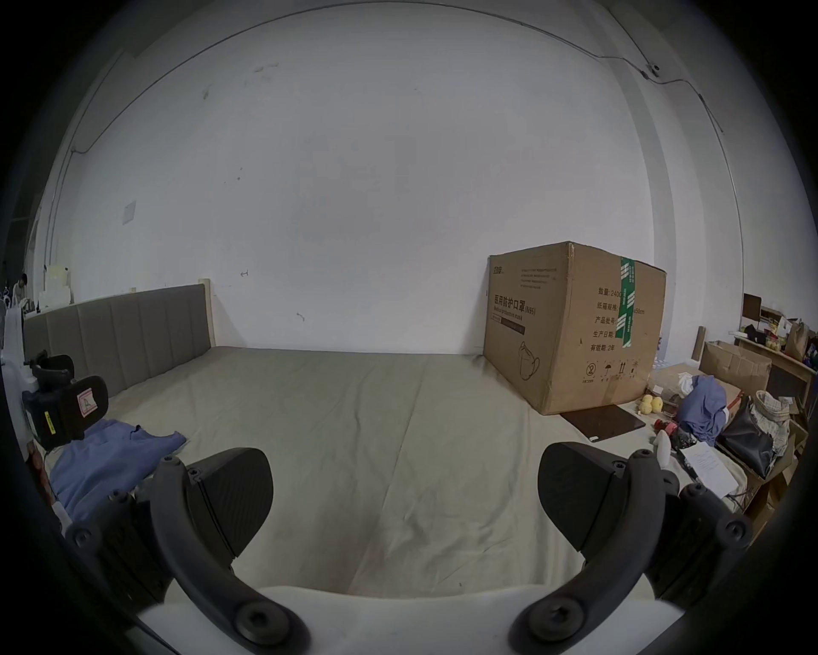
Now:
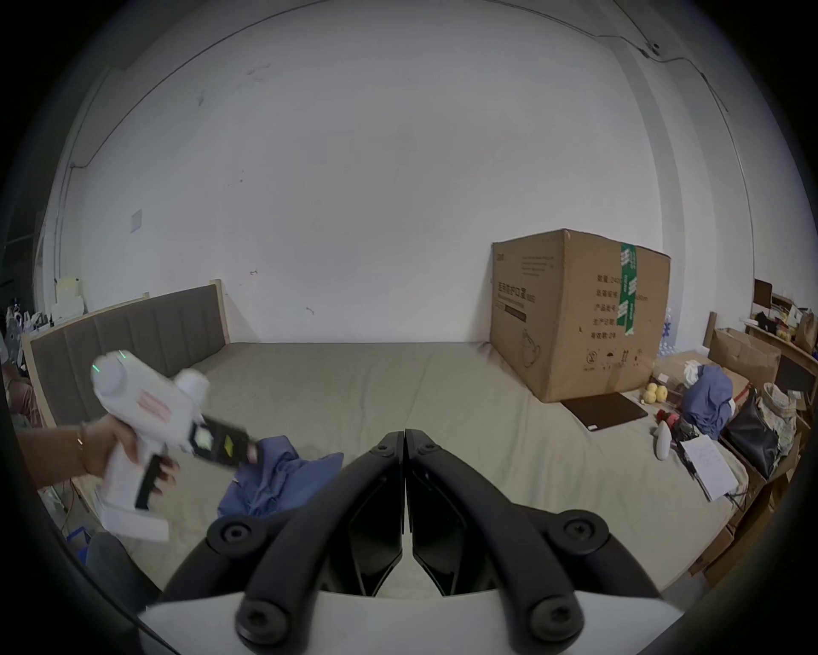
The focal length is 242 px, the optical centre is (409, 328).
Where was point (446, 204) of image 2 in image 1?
[445, 214]
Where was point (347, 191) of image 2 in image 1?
[345, 196]
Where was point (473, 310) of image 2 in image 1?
[468, 323]
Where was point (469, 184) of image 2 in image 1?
[468, 195]
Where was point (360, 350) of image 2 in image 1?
[351, 360]
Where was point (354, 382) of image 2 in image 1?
[346, 393]
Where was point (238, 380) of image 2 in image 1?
[223, 386]
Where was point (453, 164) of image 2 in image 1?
[453, 175]
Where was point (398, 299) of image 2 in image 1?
[392, 309]
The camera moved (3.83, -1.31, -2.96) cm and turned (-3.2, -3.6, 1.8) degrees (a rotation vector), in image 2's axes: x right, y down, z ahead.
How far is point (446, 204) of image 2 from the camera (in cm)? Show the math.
Same point in image 1: (445, 214)
Lens distortion: too large to triangulate
Depth by eye ≈ 104.3 cm
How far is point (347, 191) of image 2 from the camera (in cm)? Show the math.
Same point in image 1: (345, 196)
Lens distortion: too large to triangulate
Depth by eye ≈ 102.4 cm
